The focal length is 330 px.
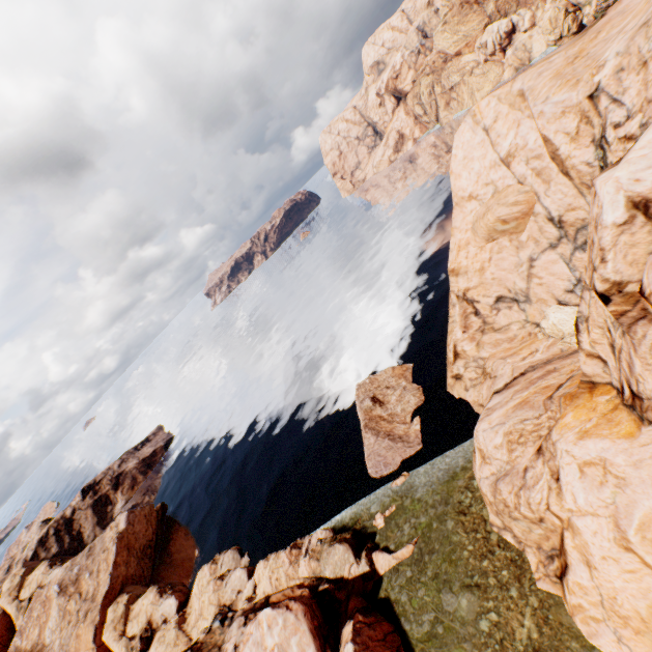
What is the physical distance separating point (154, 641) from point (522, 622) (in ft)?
127

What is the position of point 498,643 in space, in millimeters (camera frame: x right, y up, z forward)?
(8459, -15582, 16198)

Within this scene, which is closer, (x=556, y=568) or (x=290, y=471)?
(x=556, y=568)

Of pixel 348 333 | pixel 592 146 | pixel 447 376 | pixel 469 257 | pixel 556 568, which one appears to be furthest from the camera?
pixel 348 333

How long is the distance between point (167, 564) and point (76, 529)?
46542 millimetres

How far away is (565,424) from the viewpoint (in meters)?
15.8

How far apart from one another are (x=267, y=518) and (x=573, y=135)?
4581 centimetres

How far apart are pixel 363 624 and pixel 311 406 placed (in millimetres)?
31962

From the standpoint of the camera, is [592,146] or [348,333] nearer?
[592,146]

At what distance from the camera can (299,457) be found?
4479cm

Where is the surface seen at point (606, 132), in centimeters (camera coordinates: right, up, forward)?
(1360, 936, 1599)

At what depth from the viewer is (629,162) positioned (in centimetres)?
1156

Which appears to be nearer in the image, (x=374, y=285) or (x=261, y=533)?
(x=261, y=533)

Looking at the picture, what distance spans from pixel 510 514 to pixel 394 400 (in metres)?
20.4

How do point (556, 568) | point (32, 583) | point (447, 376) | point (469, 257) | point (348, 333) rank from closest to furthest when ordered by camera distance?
point (556, 568)
point (469, 257)
point (447, 376)
point (348, 333)
point (32, 583)

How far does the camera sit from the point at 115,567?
153ft

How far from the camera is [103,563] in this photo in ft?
163

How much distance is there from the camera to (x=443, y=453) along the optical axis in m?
30.1

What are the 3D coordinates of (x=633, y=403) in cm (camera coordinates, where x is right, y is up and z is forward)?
(1186, -300, 1269)

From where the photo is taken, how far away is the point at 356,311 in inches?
2499

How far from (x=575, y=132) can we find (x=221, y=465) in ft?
207

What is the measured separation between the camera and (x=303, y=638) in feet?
67.2

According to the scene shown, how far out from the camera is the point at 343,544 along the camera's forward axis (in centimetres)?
2651
